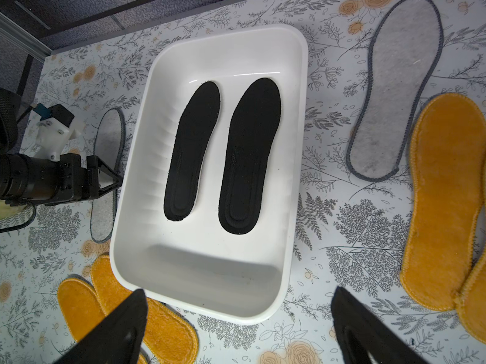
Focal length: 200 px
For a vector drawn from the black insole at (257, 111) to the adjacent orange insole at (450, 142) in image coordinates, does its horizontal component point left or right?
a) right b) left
a)
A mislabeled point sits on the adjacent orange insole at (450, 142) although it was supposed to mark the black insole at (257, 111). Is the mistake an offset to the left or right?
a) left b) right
b)
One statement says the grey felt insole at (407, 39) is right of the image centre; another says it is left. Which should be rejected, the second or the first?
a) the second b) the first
a)
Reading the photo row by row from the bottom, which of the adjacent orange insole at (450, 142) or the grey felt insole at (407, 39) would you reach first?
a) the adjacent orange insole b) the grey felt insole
a)
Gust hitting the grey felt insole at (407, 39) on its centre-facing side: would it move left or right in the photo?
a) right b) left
a)
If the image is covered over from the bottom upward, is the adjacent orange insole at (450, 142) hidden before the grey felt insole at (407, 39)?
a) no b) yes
b)
